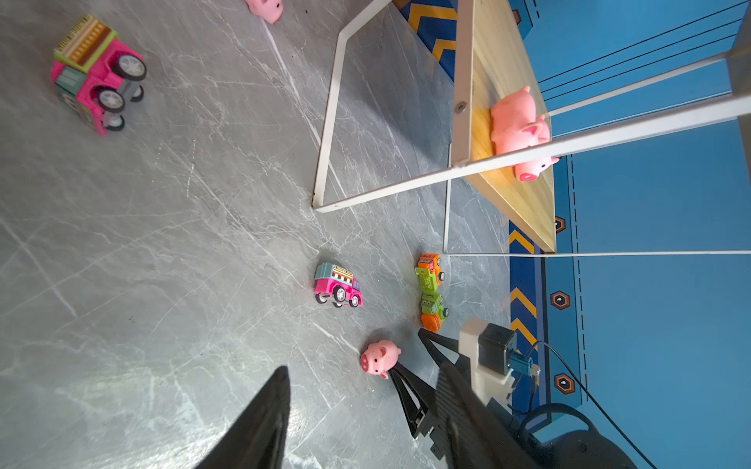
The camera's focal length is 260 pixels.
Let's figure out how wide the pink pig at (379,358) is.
3.9 centimetres
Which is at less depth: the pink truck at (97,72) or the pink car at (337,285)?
The pink truck
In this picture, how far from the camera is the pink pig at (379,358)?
30.2 centimetres
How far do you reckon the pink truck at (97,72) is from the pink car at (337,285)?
20.7 centimetres
